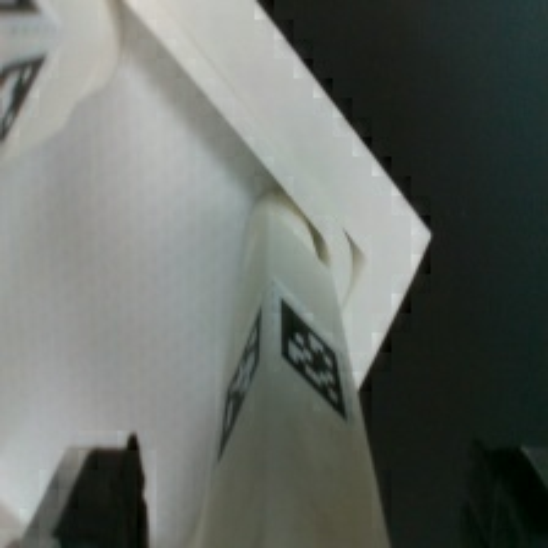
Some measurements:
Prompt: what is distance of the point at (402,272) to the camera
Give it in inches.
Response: 6.7 inches

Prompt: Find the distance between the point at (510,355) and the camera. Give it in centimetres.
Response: 21.3 centimetres

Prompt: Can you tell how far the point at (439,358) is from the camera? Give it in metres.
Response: 0.210 metres

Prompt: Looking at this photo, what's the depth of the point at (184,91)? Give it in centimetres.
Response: 17.5 centimetres

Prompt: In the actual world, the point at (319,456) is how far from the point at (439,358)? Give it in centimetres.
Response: 15.2 centimetres

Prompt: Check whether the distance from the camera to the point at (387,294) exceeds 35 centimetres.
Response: no

